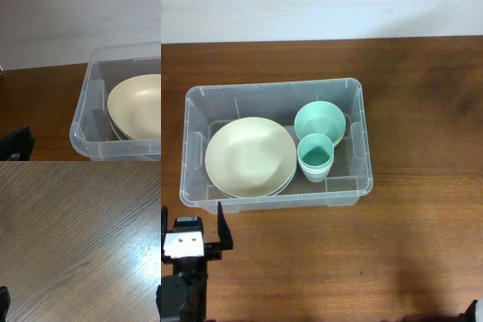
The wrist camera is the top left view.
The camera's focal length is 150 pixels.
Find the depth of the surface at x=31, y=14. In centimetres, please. 58.7cm.
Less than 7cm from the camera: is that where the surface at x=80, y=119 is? No.
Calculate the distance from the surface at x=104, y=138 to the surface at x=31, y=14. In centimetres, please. 54.2cm.
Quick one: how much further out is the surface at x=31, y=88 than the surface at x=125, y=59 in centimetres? 19.3cm.
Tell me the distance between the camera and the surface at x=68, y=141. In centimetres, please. 30.1cm.
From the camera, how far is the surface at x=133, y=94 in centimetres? 30.9cm.
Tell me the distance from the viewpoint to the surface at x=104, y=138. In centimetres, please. 24.0cm.
